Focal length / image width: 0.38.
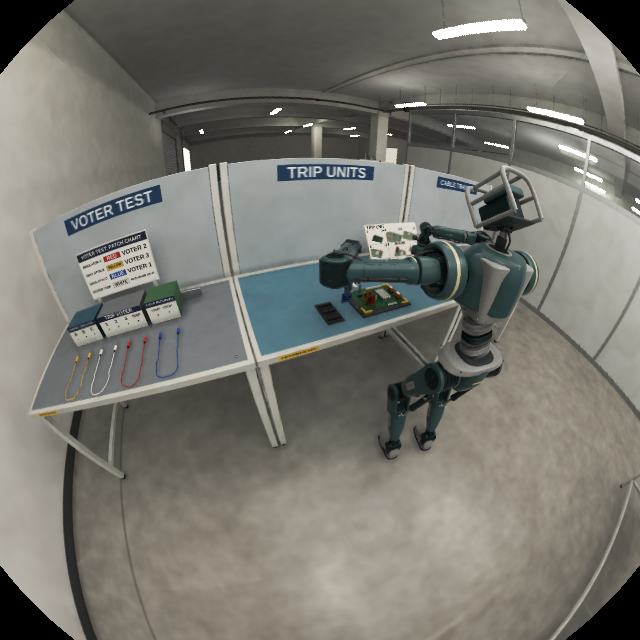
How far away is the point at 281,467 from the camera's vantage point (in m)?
1.27

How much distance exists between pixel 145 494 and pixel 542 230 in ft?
16.27

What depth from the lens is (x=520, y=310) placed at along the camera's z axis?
266.7 cm

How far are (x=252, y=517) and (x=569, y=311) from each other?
4122 millimetres

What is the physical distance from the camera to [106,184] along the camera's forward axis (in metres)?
2.21

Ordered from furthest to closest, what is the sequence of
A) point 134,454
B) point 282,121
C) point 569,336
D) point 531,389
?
point 282,121 > point 569,336 > point 531,389 > point 134,454

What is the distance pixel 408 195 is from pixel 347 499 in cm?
197.7

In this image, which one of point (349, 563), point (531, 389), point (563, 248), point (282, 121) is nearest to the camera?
point (349, 563)

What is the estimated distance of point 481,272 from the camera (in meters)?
0.59

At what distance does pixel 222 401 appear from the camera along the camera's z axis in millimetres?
1627

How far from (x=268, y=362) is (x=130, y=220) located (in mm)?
1004

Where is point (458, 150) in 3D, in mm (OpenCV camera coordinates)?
(2375, -2907, 2975)

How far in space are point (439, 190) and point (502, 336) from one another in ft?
5.93

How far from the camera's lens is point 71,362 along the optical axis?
725mm

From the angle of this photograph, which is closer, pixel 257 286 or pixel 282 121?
pixel 257 286

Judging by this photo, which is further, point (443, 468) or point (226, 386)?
point (226, 386)

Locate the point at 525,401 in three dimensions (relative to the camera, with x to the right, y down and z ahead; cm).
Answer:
(184.2, 73.0, 154.2)

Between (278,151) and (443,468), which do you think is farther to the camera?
(278,151)

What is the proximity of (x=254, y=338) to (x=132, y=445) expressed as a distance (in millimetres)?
1414

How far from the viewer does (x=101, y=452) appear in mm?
1100

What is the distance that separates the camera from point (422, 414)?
1.56 metres

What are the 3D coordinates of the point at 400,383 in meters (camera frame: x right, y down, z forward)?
(0.395, 0.312, 1.122)

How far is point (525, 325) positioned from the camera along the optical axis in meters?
2.40
